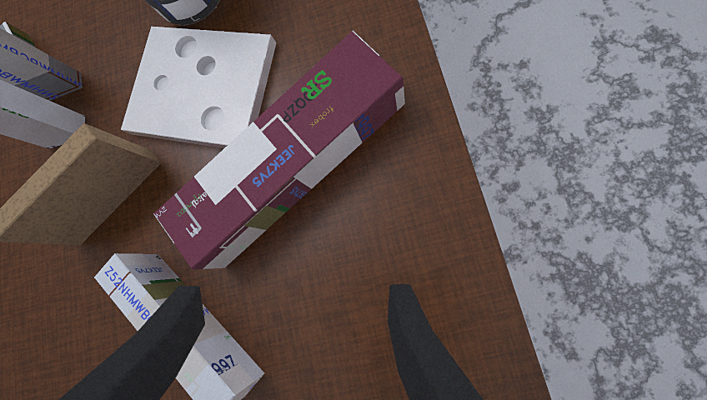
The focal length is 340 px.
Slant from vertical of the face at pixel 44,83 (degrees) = 0
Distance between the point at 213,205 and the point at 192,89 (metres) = 0.11
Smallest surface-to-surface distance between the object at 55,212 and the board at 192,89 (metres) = 0.01
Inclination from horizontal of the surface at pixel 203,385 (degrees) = 0
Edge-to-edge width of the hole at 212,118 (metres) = 0.02
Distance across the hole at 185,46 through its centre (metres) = 0.02
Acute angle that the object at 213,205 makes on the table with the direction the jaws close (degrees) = 41
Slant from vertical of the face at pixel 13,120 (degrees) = 0
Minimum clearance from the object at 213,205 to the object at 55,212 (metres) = 0.06
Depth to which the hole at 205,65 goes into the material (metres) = 0.01
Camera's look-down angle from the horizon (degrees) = 76
